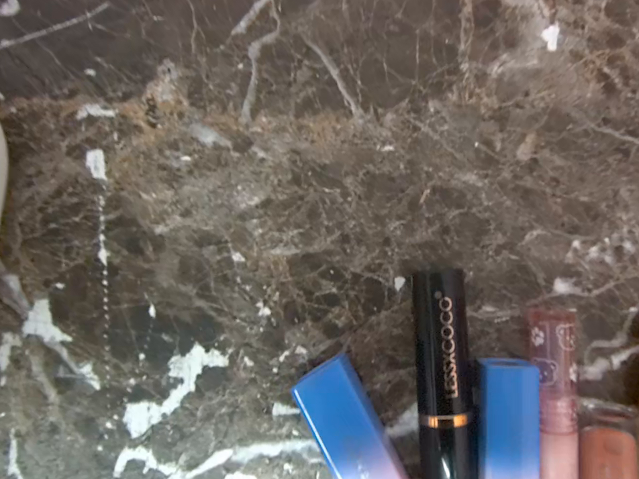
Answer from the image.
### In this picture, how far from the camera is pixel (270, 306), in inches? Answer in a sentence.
The distance from the camera to pixel (270, 306) is 7.1 in.

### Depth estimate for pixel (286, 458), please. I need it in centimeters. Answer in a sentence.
Relative to the camera, pixel (286, 458) sits at a depth of 17.7 cm.

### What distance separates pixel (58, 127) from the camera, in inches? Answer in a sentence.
The distance from the camera to pixel (58, 127) is 7.7 in.

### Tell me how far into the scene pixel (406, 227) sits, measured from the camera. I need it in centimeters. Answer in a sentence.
Looking through the camera, pixel (406, 227) is about 17.8 cm away.

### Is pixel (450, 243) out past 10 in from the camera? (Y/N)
N

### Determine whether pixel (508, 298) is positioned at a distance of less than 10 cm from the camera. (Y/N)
N

